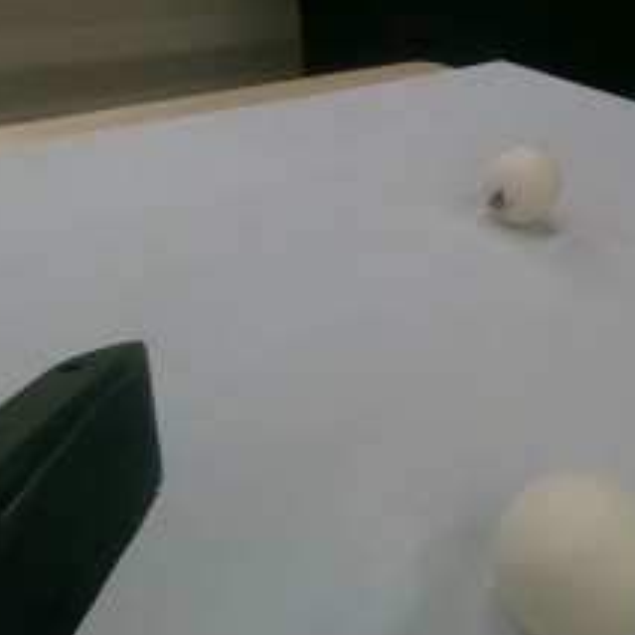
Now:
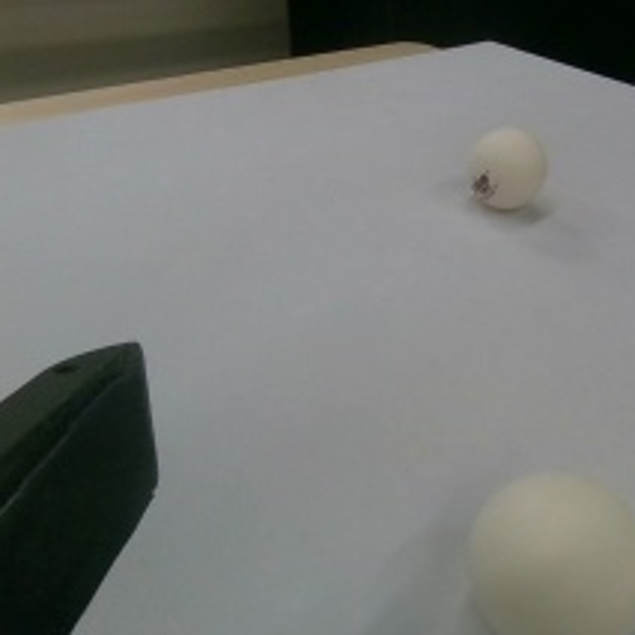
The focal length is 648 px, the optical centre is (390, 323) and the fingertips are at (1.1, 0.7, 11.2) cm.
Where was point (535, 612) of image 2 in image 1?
[558, 605]
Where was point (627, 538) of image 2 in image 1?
out of view
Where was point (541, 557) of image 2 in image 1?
[563, 552]
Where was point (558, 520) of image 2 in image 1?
[580, 519]
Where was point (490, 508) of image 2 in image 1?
[512, 507]
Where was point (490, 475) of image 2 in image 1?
[508, 477]
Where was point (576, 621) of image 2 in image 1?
[599, 614]
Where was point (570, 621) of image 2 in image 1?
[593, 613]
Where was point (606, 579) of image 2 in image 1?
[626, 573]
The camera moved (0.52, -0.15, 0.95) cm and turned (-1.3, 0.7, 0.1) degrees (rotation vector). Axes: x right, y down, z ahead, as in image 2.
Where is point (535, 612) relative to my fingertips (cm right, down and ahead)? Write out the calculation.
Match in image 1: (558, 605)
Lens distortion: small
Without the rotation = (558, 605) rotated by (1.3, -0.7, -0.1) degrees = (548, 587)
Parallax in y = 587 - 612 = -25 px
Pixels from centre = 587 - 323 = 264 px
Depth = (focal length · move down - pixels from centre · move ahead) / parallax = (648 · (-0.15) - 264 · 0.95) / (-25) = (-97.2 - 250.8) / (-25) = -348 / (-25) = 13.9 cm
Right of the camera = (x - centre x) · depth / focal length = (535 - 390) · 13.9 / 648 = 3.1 cm
Down from the camera = (y - centre y) · depth / focal length = (612 - 323) · 13.9 / 648 = 6.2 cm
From the fingertips = (right, down, depth) - fingertips = (3.1, 6.2, 13.9) - (1.1, 0.7, 11.2) = (2.0, 5.5, 2.7) cm
Between the fingers? no
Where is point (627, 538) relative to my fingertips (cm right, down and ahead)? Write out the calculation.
Match in image 1: out of view, so can't triangulate
Estimated depth ≈ 13.4 cm
Right of the camera = (x - centre x) · depth / focal length = (627 - 390) · 13.4 / 648 = 4.9 cm
Down from the camera = (y - centre y) · depth / focal length = (538 - 323) · 13.4 / 648 = 4.4 cm
From the fingertips = (right, down, depth) - fingertips = (4.9, 4.4, 13.4) - (1.1, 0.7, 11.2) = (3.8, 3.7, 2.2) cm
Between the fingers? no
